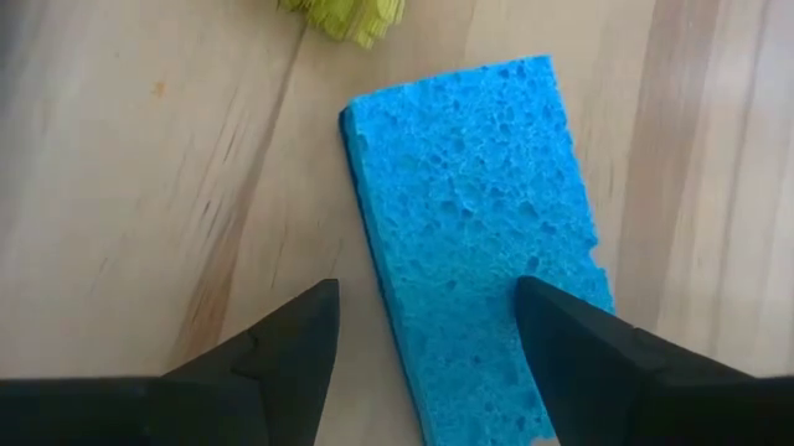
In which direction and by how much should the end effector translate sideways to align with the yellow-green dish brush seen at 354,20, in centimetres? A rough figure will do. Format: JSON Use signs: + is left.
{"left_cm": 2}
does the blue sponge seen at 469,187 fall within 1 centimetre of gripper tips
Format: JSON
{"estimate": false}
